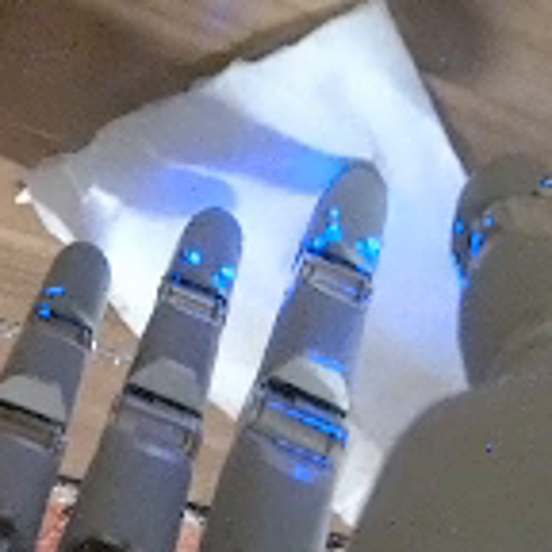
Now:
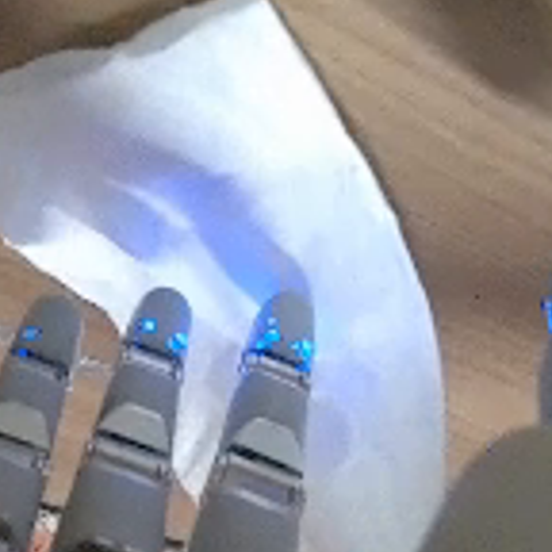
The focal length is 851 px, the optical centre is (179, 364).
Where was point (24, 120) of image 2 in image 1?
[71, 173]
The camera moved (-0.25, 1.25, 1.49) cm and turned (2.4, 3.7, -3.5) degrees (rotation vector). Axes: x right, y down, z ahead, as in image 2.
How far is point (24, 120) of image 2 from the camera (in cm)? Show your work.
Same point in image 1: (71, 173)
Lens distortion: small, but non-square pixels can throw off triangulation
Estimated depth ≈ 16.7 cm
